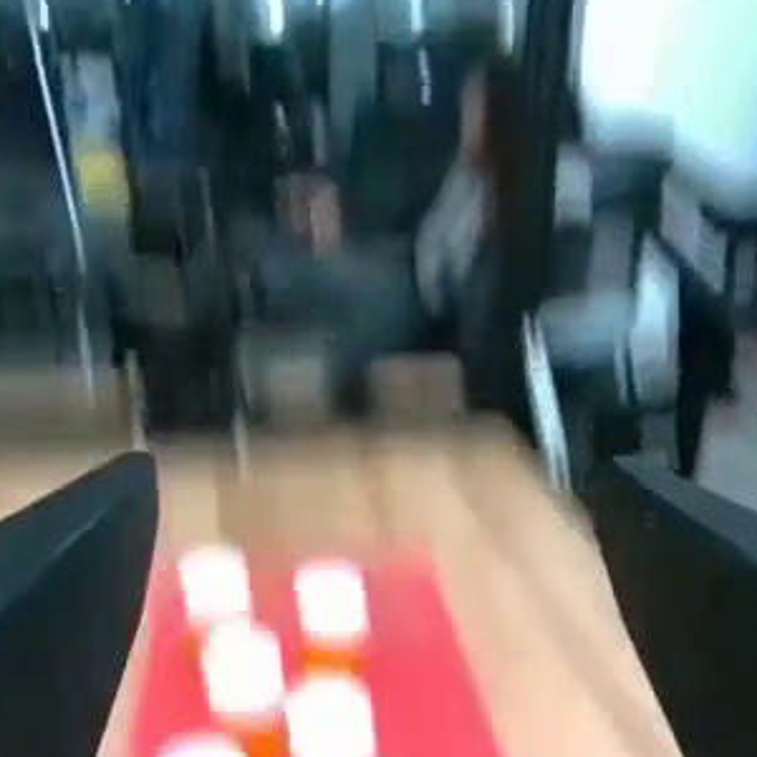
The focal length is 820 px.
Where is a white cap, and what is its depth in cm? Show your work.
Location: (326, 705)
Edges: (287, 732), (373, 724)
Apparent size = √((373 - 287)² + (732 - 724)²) = 86 px
Real size ≈ 4.5 cm
Depth = focal length × real size / apparent size = 820 × 4.5 / 86 = 42.9 cm
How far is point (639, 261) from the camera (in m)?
1.084
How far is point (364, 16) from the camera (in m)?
1.462
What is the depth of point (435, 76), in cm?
146.2
